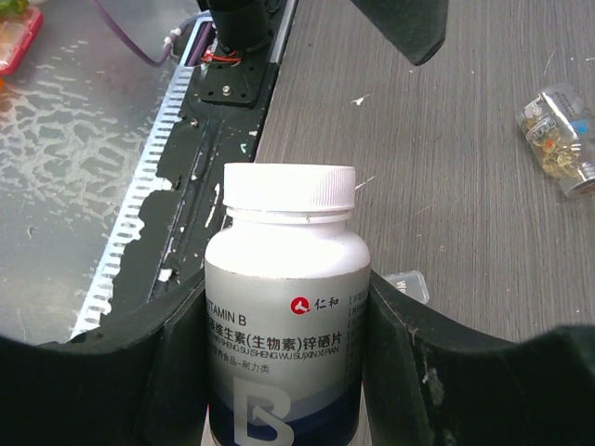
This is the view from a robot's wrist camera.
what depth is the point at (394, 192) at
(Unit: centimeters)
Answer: 35.4 cm.
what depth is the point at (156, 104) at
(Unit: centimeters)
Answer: 43.3 cm.
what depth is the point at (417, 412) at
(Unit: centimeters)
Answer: 6.7 cm.
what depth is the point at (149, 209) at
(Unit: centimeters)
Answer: 37.9 cm.
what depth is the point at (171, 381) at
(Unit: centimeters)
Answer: 8.6 cm.
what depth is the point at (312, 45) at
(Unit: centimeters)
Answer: 44.0 cm.
